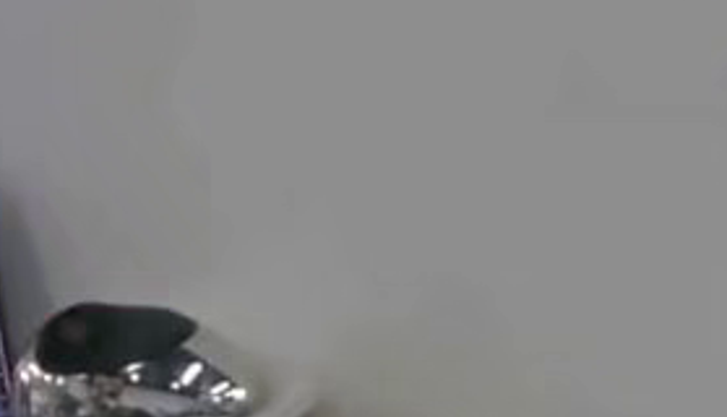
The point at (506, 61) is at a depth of 68.5 centimeters.
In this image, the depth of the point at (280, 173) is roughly 75.3 centimeters.
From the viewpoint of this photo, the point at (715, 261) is 64.2 centimeters away.
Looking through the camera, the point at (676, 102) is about 64.4 centimeters away.
